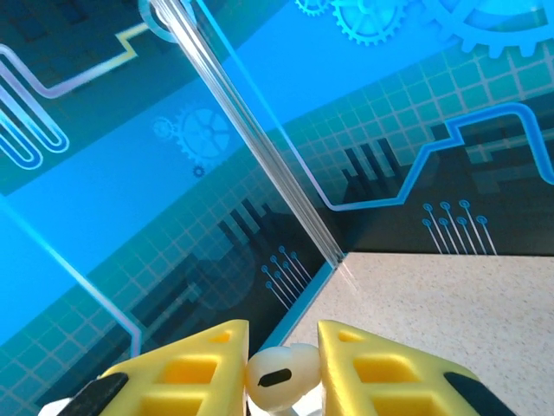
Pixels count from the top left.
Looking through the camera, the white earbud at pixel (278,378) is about 88 mm away.
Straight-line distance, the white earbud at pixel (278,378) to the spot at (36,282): 666 mm.
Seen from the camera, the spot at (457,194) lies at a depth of 633 mm.
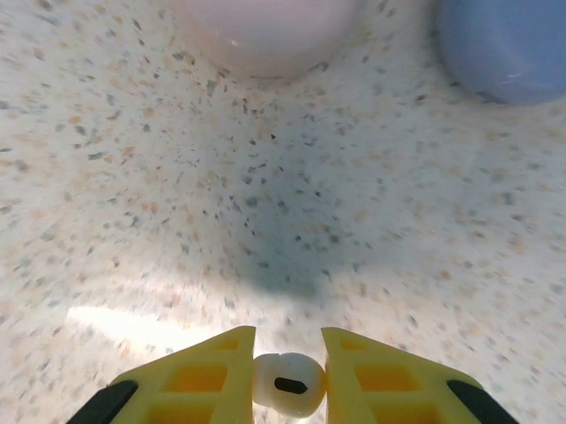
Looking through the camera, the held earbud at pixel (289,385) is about 84 mm away.
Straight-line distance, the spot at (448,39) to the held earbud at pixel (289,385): 99 mm.
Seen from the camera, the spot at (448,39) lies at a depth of 92 mm.
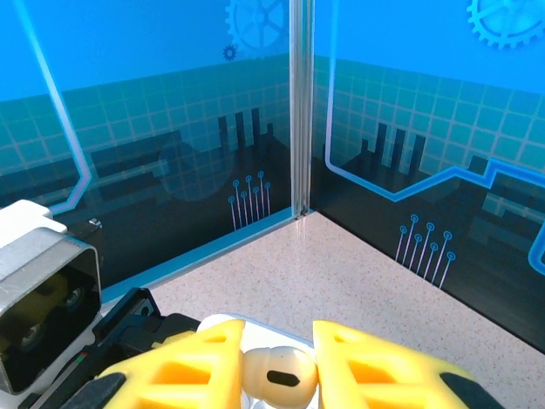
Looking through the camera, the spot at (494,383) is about 527 mm away.
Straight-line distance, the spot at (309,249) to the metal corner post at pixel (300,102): 357 mm.
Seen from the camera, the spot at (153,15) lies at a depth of 588 mm.
